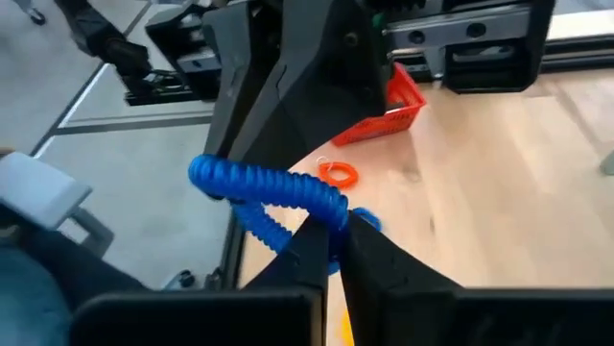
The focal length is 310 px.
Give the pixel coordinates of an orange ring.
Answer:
(338, 173)

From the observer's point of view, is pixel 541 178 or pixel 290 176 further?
pixel 541 178

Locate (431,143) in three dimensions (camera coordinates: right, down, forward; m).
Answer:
(0.188, -0.042, 0.468)

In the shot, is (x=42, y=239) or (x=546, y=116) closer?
(x=546, y=116)

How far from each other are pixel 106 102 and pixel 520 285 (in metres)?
2.50

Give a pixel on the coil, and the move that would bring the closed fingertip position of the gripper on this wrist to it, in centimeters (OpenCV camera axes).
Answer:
[330,209], offset (-0.3, -0.7, -1.5)

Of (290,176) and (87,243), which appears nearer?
(290,176)

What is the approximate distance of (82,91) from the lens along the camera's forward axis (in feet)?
7.47

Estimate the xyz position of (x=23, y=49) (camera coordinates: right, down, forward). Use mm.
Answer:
(-2608, -1128, 2862)

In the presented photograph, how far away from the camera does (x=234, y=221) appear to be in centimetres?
42.2

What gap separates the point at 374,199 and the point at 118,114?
2.13 meters

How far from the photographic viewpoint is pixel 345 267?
3.51 inches

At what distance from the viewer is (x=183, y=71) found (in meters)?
0.18

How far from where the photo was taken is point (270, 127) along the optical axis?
0.11m

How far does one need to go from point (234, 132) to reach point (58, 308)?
2.116ft

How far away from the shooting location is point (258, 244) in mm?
399

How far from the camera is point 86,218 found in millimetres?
733

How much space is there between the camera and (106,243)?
79.7 cm

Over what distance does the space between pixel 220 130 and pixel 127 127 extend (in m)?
2.14
